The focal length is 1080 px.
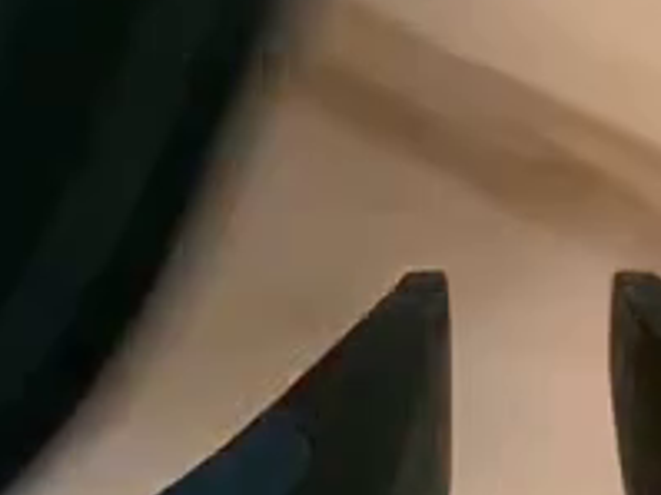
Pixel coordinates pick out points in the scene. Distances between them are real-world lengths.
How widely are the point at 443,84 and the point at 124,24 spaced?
0.04m

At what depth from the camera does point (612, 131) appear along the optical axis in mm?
125

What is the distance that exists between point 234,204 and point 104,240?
0.01 meters

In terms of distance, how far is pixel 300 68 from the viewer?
11.6 cm

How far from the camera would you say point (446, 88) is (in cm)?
12.0

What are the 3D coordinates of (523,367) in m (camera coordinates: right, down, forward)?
(0.023, 0.014, 0.130)

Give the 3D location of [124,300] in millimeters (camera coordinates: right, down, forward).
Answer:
(-21, 5, 118)

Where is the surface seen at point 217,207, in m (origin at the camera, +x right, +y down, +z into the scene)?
(-0.012, -0.004, 0.117)

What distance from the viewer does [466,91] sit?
0.12 metres

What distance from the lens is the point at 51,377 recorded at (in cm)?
11.8

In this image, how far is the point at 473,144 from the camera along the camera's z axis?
0.12 m

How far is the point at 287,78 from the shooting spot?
0.12 m

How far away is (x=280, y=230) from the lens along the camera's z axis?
12.0 centimetres

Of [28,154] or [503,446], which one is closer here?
[28,154]

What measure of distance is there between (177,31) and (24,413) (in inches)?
1.71

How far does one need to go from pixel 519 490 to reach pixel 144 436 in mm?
46

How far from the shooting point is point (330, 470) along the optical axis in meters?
0.07

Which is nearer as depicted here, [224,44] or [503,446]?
[224,44]

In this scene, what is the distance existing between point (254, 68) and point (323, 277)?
0.03 meters

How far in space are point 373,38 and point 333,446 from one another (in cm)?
5.9
